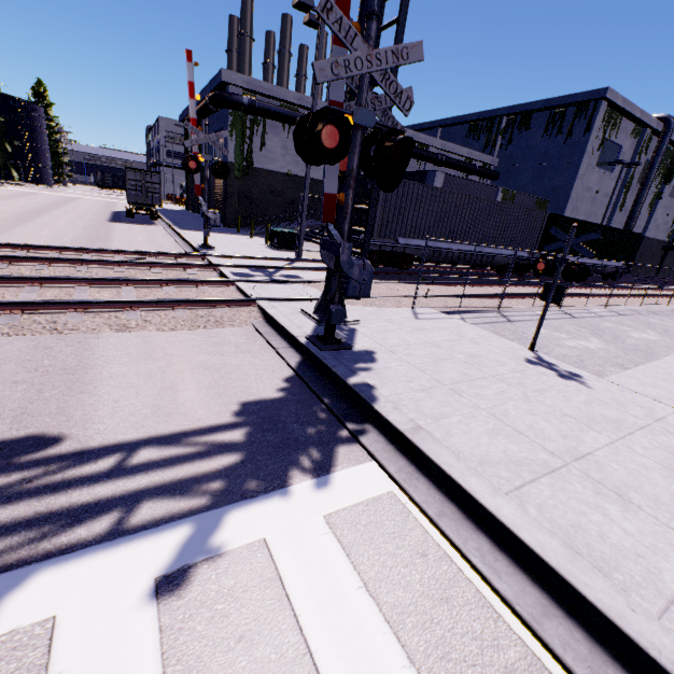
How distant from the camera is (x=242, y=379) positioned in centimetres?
548

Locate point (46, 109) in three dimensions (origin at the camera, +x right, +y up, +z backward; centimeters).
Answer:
(-5454, 4279, -6492)

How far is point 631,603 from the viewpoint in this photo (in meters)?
2.53

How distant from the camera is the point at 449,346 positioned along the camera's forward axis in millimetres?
7586

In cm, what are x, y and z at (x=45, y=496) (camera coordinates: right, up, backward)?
(-256, -141, -304)

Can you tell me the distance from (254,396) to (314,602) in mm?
2933

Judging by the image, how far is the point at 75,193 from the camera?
51.9 meters

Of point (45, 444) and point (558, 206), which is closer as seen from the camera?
point (45, 444)

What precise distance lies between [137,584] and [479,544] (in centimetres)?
279

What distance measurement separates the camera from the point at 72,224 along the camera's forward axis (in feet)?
64.1

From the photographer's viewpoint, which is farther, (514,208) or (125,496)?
(514,208)

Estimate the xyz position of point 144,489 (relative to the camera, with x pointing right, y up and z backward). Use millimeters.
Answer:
(-1813, -1437, -3255)

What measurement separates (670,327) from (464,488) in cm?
1742

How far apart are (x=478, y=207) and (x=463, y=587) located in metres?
18.2

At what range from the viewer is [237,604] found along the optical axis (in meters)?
2.44

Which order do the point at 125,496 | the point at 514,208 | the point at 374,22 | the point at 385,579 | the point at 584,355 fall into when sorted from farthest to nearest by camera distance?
the point at 514,208 > the point at 584,355 > the point at 374,22 > the point at 125,496 > the point at 385,579

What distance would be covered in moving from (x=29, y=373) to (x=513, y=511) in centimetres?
627

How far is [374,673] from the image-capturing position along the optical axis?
217 centimetres

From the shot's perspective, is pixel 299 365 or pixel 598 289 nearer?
pixel 299 365

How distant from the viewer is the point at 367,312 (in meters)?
9.29

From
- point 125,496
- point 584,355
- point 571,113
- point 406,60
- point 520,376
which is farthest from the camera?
point 571,113

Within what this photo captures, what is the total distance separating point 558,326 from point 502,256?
30.5ft

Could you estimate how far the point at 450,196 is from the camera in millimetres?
16390
